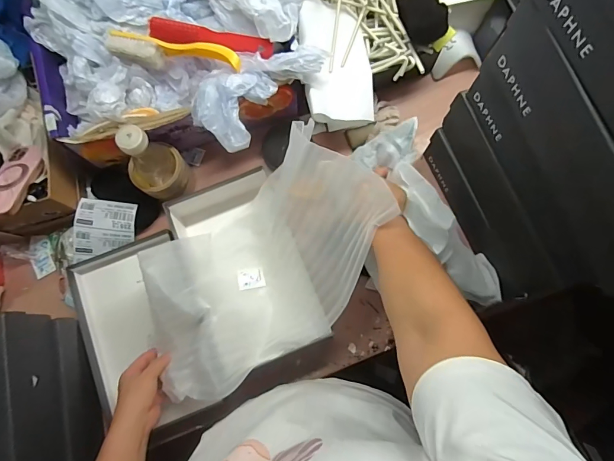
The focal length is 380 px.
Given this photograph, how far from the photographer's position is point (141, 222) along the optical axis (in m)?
0.69

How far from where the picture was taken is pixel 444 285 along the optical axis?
359mm

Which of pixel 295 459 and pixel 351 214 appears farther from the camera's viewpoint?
pixel 351 214

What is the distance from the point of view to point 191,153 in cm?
72.5

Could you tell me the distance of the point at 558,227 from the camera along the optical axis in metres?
0.43

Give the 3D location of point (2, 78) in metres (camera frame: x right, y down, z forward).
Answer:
(-0.501, -0.249, 0.625)

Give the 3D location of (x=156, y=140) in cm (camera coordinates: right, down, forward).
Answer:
(-24.8, -14.9, 62.8)

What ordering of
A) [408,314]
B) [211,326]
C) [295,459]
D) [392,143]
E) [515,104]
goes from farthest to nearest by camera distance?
[392,143] → [211,326] → [515,104] → [408,314] → [295,459]

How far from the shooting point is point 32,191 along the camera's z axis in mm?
600

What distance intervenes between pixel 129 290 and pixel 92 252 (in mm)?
93

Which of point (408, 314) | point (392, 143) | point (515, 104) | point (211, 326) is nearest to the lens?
point (408, 314)

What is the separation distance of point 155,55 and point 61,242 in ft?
1.22

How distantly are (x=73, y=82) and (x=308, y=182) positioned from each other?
404 mm

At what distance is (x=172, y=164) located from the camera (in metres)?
0.63

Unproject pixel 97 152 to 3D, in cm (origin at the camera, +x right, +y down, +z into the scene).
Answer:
(-36.9, -13.7, 66.8)

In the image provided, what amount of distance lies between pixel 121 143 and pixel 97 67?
0.17 m

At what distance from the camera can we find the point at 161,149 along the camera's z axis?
0.63m

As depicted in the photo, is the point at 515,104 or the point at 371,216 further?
the point at 371,216

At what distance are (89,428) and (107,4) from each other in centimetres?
65.1

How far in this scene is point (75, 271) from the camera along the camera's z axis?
0.66m

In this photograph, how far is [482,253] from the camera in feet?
2.14

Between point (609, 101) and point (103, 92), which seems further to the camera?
point (103, 92)

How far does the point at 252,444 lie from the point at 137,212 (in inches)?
18.76
